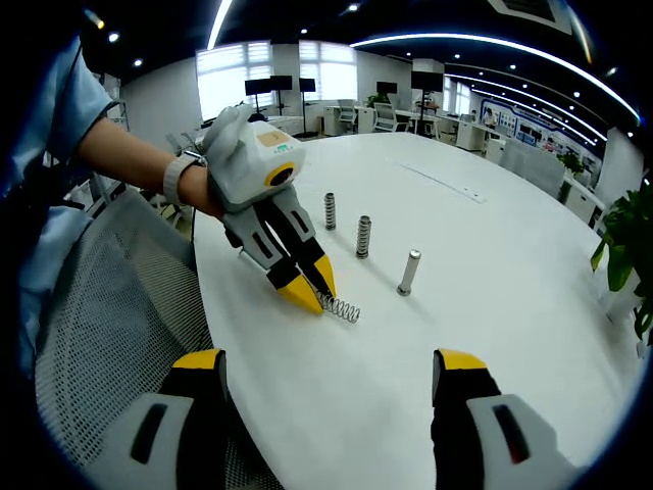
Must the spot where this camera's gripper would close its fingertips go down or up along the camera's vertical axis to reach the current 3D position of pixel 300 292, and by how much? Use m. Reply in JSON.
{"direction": "up", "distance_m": 0.024}

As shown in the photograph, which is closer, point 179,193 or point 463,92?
point 179,193

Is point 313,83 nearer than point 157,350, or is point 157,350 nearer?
point 157,350

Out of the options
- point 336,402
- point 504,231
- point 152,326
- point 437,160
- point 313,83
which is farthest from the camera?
point 313,83

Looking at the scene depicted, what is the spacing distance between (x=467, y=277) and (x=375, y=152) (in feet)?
1.937

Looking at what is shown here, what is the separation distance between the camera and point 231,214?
0.176 metres

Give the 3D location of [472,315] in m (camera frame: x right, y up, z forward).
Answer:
(0.168, -0.075, 0.207)

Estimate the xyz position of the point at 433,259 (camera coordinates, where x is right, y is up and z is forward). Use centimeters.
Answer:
(14.6, -1.0, 28.3)

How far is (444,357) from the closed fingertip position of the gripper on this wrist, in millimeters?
65

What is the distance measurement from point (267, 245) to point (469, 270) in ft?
0.884

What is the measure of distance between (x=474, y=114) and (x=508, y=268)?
284.51 inches

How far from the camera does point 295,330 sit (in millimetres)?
210

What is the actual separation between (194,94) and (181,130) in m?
0.768

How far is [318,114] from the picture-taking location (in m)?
4.225

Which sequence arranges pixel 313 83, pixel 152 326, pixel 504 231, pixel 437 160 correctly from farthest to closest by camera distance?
pixel 313 83
pixel 437 160
pixel 504 231
pixel 152 326

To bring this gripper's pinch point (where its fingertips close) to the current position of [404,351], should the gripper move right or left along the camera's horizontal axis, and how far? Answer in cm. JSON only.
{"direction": "right", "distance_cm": 6.8}

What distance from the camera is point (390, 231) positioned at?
1.098 feet

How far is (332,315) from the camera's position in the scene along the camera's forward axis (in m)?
0.223

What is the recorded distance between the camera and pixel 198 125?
3.041 m

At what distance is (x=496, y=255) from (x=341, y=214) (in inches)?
11.16

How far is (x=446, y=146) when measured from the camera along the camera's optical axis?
90.2 centimetres

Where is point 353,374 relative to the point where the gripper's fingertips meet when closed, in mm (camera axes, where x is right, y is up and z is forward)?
(17, -49, 48)

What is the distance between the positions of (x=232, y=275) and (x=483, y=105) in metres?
8.001

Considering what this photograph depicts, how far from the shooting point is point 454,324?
203 mm

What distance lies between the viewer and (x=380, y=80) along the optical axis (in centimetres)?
422.3

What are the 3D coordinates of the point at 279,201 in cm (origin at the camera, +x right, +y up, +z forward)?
(-5.3, 5.2, 21.2)
